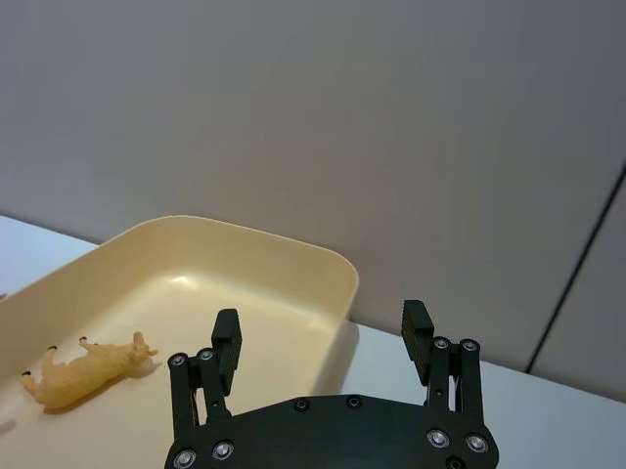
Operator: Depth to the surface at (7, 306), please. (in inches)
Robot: 11.9 in
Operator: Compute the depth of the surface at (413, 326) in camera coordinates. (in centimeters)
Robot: 16.5 cm
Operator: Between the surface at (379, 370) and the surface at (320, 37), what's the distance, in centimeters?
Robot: 30.4 cm
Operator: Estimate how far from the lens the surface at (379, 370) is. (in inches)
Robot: 14.5 in
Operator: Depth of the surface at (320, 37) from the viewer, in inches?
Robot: 12.4 in
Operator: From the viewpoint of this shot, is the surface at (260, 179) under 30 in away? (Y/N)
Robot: Y
